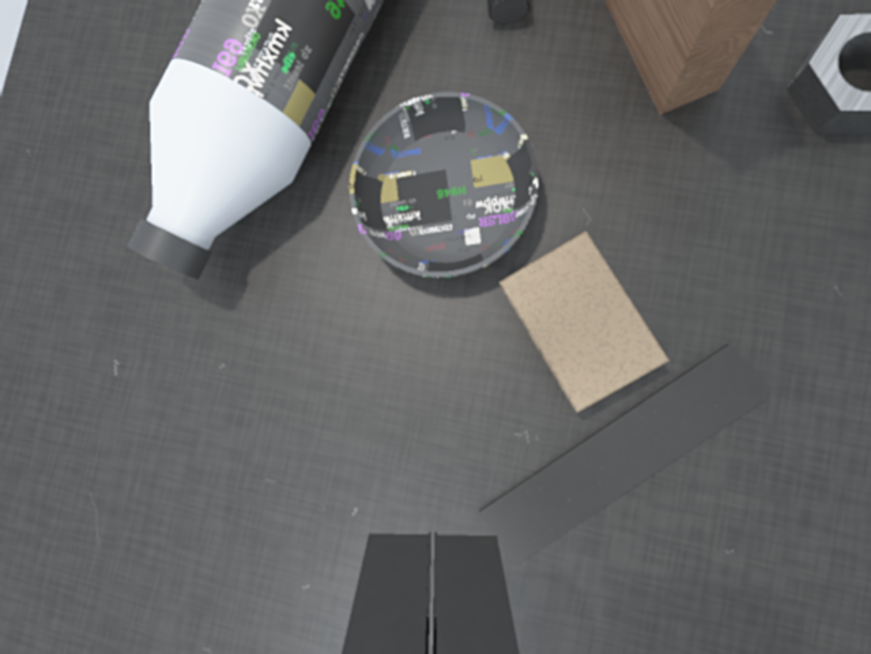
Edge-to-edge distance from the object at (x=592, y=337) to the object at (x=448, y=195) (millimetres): 8
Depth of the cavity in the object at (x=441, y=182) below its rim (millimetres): 17
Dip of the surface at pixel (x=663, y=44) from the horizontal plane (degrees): 90
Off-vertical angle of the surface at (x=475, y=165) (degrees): 90
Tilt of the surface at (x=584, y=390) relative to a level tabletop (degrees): 0
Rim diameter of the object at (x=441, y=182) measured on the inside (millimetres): 75
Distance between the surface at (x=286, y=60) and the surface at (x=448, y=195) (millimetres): 84
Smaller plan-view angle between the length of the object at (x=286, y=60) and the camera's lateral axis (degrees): 64
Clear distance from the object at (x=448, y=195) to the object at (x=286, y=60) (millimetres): 20
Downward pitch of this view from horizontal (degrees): 79
